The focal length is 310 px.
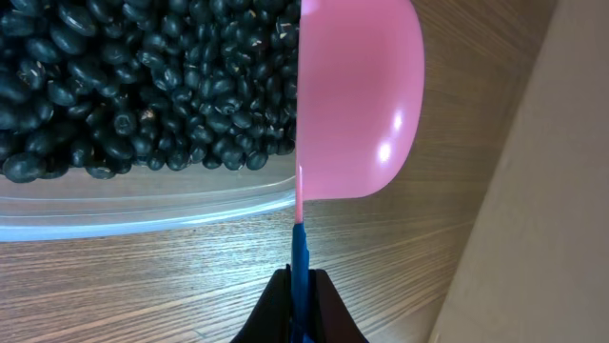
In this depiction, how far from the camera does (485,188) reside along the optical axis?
0.46 meters

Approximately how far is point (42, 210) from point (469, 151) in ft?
1.38

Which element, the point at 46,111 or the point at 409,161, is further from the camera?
the point at 409,161

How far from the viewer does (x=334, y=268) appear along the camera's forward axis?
30.6 centimetres

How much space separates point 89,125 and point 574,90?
529 mm

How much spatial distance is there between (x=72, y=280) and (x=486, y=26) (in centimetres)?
41.3

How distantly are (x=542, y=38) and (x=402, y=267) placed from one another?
0.36 metres

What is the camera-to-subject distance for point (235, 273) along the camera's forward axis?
235mm

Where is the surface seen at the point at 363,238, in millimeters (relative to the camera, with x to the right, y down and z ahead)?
(65, 70, 318)

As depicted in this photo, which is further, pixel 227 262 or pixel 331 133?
pixel 227 262

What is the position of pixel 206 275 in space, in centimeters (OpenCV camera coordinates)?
(-6.8, 7.5, 21.9)

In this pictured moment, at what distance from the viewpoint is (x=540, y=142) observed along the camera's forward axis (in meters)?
0.43

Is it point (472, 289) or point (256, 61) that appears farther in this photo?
point (472, 289)

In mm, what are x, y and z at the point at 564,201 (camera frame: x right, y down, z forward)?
(351, 41, 406)

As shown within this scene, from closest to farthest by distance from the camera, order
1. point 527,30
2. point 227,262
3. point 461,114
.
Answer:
point 227,262, point 461,114, point 527,30

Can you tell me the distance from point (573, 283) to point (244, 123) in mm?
494

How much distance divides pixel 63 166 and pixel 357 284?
0.30 metres

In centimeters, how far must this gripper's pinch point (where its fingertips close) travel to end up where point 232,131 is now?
8.0

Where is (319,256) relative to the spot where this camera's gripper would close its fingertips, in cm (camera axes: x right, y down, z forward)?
(1.7, 4.5, 19.1)

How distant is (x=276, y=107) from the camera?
14.9 cm

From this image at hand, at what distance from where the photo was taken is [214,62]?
13.1cm

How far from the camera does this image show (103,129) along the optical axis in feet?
0.37

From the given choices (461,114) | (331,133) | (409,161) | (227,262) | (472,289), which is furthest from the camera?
(472,289)

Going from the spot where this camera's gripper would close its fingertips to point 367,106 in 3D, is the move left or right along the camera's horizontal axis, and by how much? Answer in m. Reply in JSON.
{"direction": "right", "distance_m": 0.019}

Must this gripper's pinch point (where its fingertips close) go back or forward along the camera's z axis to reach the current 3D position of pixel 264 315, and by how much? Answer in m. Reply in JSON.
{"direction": "back", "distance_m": 0.030}

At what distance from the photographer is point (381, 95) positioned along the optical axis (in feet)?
0.29

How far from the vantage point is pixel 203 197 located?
121 millimetres
